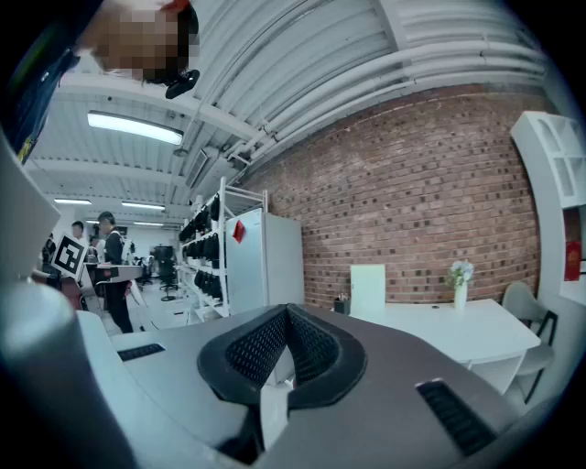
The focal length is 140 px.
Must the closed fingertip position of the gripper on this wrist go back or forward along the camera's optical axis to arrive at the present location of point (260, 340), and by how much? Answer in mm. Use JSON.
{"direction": "back", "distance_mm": 36}

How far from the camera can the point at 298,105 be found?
3.271ft

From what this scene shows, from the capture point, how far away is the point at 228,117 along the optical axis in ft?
3.986

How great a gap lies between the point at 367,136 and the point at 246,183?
1.599 metres

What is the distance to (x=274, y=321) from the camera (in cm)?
8.7

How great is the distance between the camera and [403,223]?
0.915 meters

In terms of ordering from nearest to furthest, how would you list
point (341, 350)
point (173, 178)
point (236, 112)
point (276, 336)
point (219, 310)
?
point (341, 350) < point (276, 336) < point (219, 310) < point (236, 112) < point (173, 178)

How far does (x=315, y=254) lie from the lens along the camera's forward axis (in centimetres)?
130.0

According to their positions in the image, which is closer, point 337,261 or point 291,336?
point 291,336

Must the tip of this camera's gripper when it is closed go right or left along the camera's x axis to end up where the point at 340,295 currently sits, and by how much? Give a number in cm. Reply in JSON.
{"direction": "right", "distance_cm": 40.1}

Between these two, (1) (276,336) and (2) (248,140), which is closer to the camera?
(1) (276,336)

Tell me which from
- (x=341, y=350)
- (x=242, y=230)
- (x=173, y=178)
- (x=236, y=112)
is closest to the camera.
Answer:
(x=341, y=350)

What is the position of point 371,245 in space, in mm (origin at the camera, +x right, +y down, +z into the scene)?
(644, 91, 1043)

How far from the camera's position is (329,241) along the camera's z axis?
4.051ft

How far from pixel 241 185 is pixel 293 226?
1.174 meters

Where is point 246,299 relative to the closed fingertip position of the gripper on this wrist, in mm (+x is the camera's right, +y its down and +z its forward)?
(-328, 416, 824)

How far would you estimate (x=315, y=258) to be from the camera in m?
1.298

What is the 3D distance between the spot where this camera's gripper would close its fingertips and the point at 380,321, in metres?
0.933

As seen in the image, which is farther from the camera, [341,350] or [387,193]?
[387,193]

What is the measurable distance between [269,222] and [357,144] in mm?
1098

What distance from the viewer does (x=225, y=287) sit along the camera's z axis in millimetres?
1054

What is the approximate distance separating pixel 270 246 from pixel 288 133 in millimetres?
1204

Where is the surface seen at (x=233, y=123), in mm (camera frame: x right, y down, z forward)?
(-686, -1286, 1263)

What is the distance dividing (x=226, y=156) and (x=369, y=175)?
1.799 metres

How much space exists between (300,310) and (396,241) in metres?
1.171

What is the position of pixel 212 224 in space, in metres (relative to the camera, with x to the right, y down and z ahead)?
(-0.719, -0.090, 1.145)

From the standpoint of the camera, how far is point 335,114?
1077 millimetres
